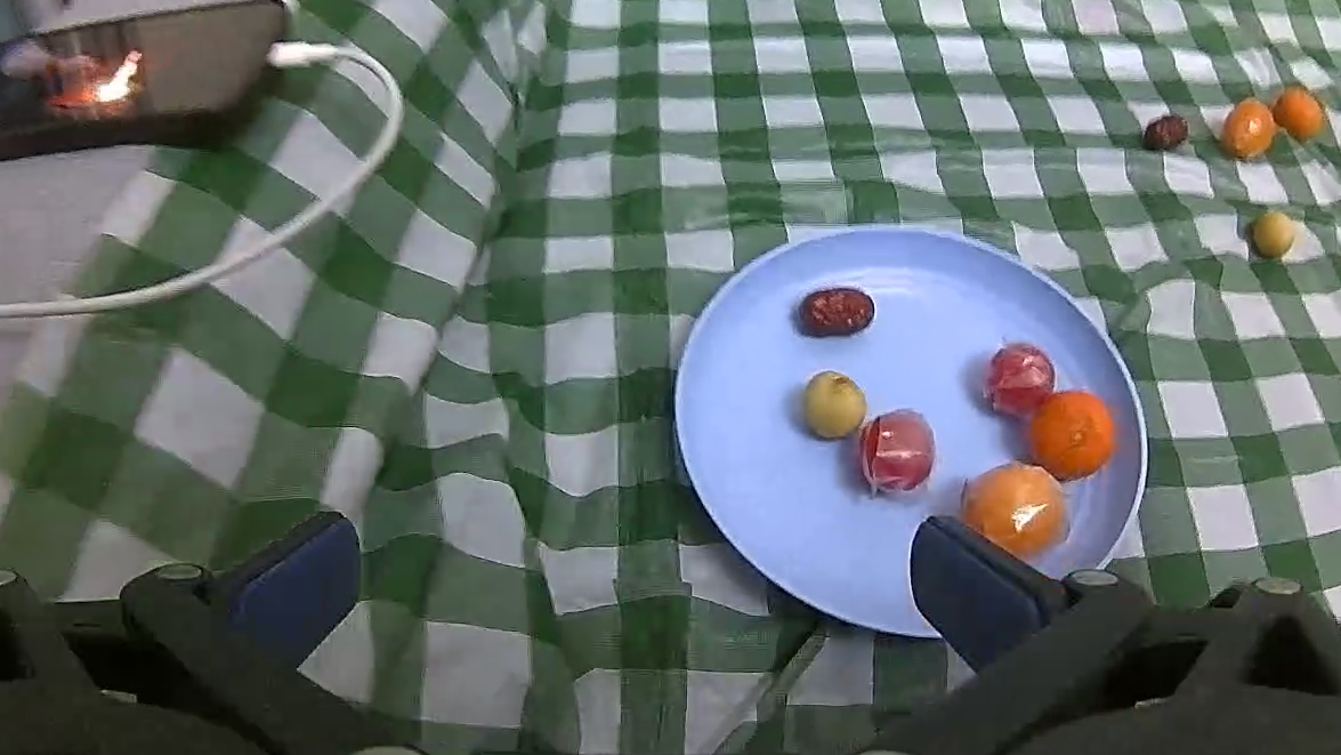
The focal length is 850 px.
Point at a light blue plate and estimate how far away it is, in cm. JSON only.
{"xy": [759, 468], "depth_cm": 32.5}
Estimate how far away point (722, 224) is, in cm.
41.8
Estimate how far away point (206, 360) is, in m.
0.22
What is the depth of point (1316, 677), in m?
0.06
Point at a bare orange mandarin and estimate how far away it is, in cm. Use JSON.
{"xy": [1073, 434], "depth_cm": 30.2}
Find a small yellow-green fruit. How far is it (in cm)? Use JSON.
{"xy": [833, 402], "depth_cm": 32.8}
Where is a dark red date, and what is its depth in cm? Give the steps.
Pixel: (835, 311)
Edges: (795, 314), (876, 308)
Span in pixels = √((876 − 795)² + (314 − 308)²) = 81 px
Physical span ≈ 3.6 cm
Distance = focal length × physical span ÷ span in pixels = 850 × 3.6 ÷ 81 = 37.8 cm
